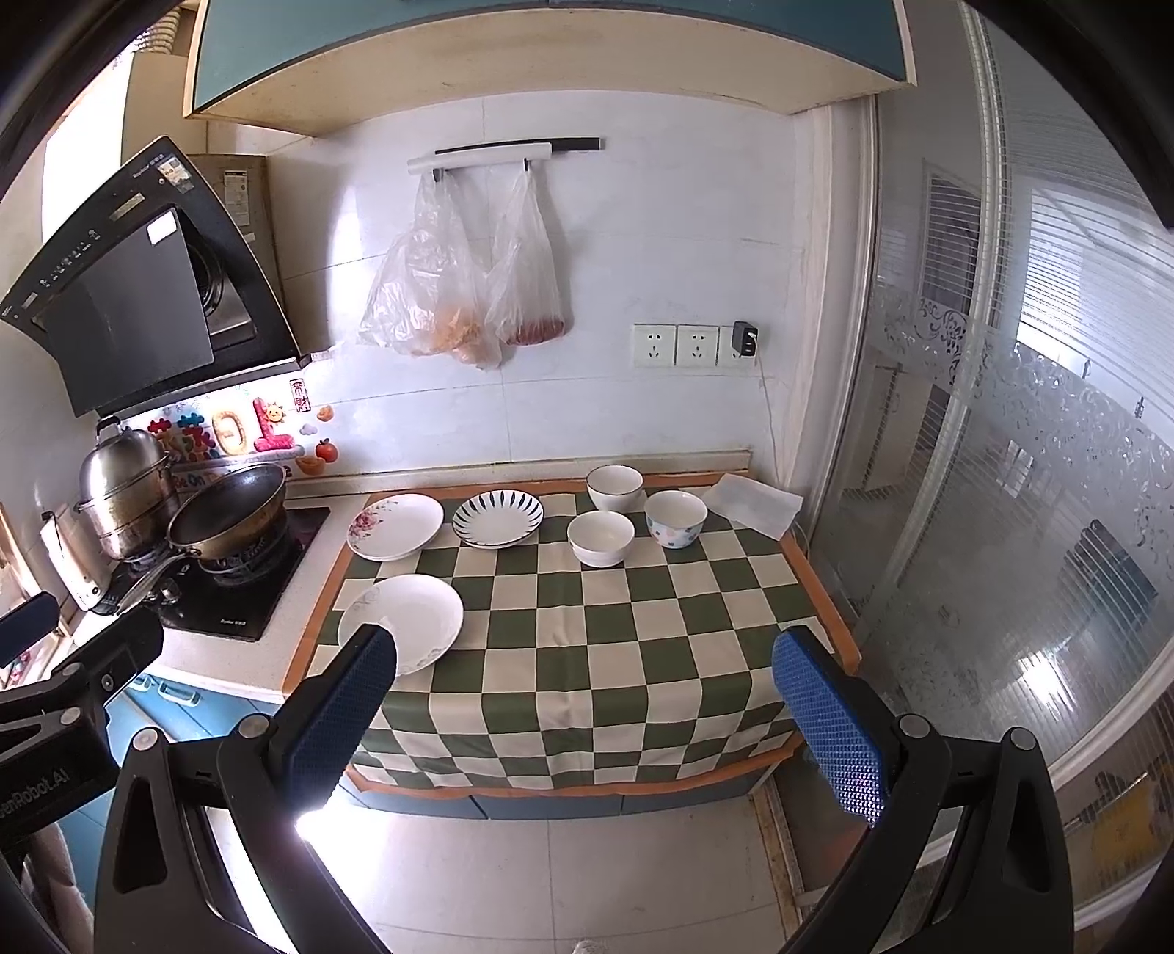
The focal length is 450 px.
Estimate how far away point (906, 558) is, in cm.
62.2
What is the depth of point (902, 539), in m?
0.634
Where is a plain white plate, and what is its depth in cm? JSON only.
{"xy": [412, 616], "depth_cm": 68.3}
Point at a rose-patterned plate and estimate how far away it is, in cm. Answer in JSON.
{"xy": [395, 525], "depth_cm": 88.7}
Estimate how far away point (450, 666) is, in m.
0.601
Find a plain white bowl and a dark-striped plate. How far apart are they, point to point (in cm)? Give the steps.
Plain white bowl: pixel (599, 536), depth ≈ 82.8 cm
Dark-striped plate: pixel (497, 517), depth ≈ 90.3 cm
Difference in the image plane ≈ 20.6 cm
Depth difference = 90.3 - 82.8 = 7.5 cm
Distance = √(difference in the image plane² + depth difference²) = √(20.6² + 7.5²) = 21.9 cm
